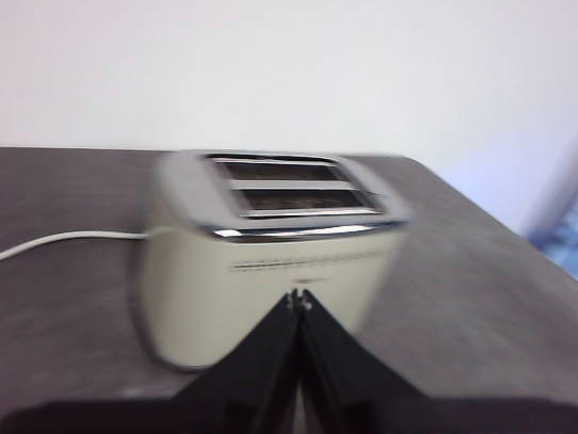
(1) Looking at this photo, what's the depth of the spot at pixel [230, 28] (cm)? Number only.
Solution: 80.7
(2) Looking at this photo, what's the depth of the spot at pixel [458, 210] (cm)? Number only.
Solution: 100.2
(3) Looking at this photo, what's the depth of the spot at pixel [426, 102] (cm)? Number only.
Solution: 113.2
